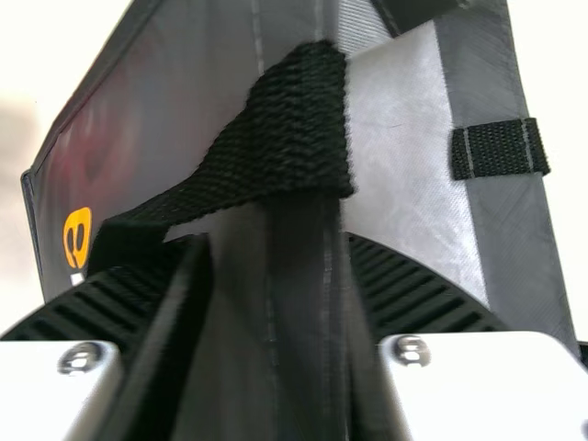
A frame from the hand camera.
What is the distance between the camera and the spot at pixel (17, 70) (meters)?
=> About 0.373 meters.
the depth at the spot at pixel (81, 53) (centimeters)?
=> Around 40.9 centimeters.
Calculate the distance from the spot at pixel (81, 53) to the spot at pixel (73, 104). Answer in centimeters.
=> Estimated: 24.6 centimeters.
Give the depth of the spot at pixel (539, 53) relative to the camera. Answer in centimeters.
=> The spot at pixel (539, 53) sits about 43.9 centimeters away.
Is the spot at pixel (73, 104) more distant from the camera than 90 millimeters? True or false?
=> True
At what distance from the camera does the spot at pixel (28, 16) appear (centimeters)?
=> Maybe 38.8 centimeters.
